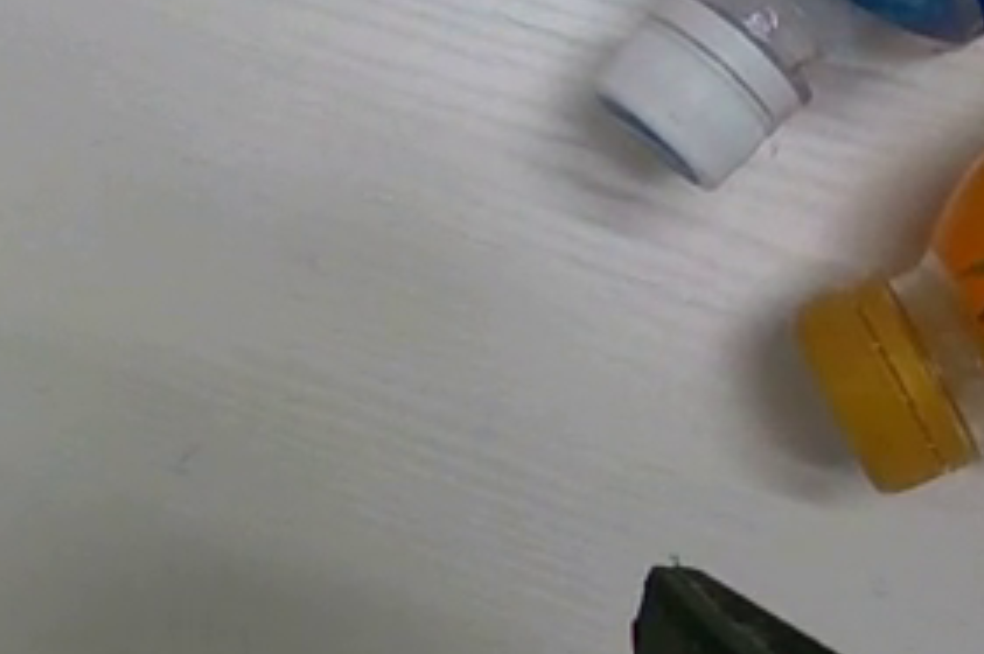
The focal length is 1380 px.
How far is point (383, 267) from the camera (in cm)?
27.8
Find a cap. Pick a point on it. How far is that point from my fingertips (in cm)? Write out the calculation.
Where the fingertips would meet: pixel (252, 595), depth ≈ 14.9 cm
Cap: pixel (691, 85), depth ≈ 22.7 cm
Ahead = object depth − fingertip depth = 22.7 − 14.9 = 7.8 cm
Right of the fingertips ≈ 7.0 cm
Down from the fingertips ≈ -7.6 cm
Distance = √(ahead² + right² + down²) = √(7.8² + 7.0² + (-7.6)²) = 12.9 cm
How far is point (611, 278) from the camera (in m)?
0.28
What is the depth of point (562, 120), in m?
0.27
